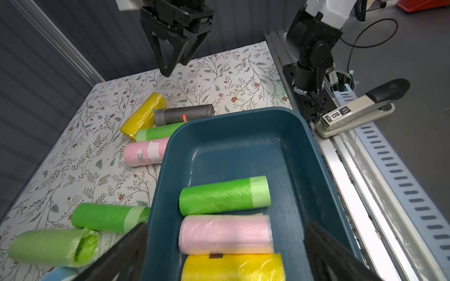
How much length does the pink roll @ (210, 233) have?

12.5 cm, roughly.

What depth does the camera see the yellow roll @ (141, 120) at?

Roughly 39.8 cm from the viewpoint.

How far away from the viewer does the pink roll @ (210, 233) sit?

Roughly 21.3 cm from the viewpoint.

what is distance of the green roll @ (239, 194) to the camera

The camera is 24.1 cm from the green roll @ (239, 194).

